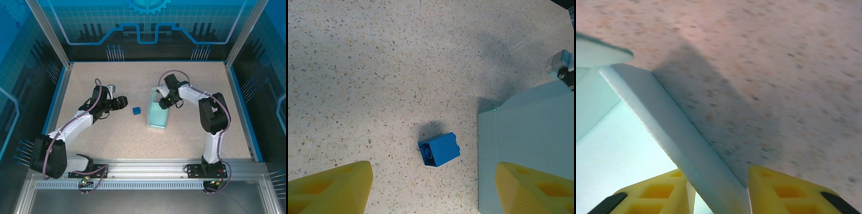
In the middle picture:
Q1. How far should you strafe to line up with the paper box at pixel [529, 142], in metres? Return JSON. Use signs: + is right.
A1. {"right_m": 0.113}

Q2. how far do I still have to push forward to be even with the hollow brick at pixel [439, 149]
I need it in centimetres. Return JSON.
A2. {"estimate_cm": 9.6}

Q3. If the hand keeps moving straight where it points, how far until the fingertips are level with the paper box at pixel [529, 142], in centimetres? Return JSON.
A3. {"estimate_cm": 9.7}

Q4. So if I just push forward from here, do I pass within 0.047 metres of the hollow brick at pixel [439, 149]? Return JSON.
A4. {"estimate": false}

